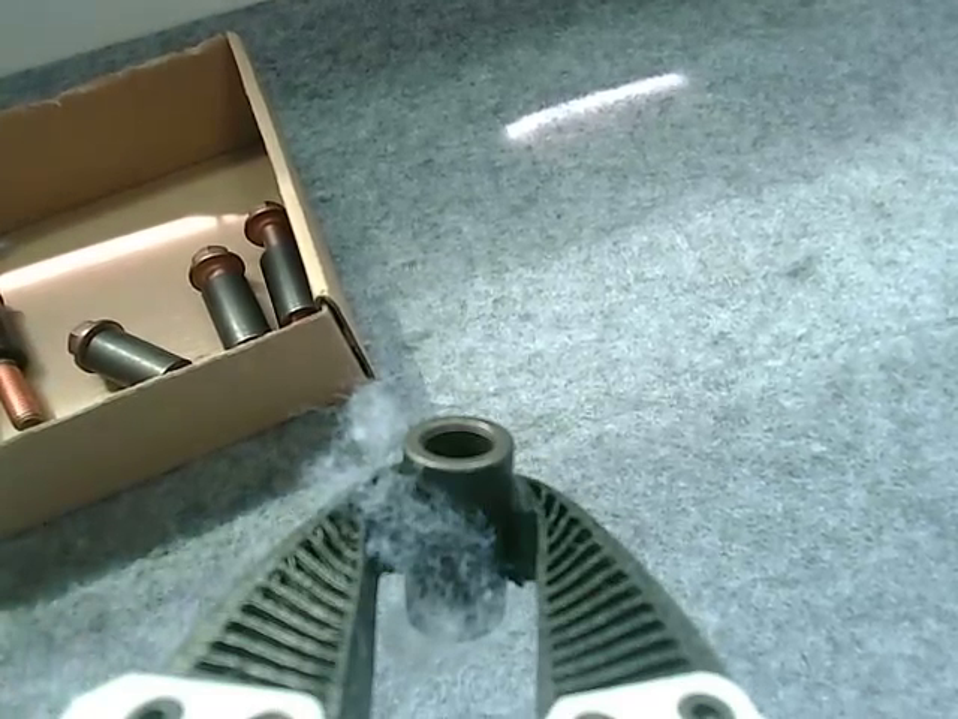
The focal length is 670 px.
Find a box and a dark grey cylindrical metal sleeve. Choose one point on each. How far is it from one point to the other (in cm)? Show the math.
Box: pixel (141, 168), depth: about 30.1 cm
Dark grey cylindrical metal sleeve: pixel (234, 307), depth: about 24.4 cm
Offset in the image plane: about 9.1 cm
Depth offset = 30.1 - 24.4 = 5.7 cm
Straight-line distance = sqrt(offset in the image plane^2 + depth offset^2) = sqrt(9.1^2 + 5.7^2) = 10.7 cm
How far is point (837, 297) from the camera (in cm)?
24.0
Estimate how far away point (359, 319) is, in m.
0.256
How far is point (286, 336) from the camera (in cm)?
19.9
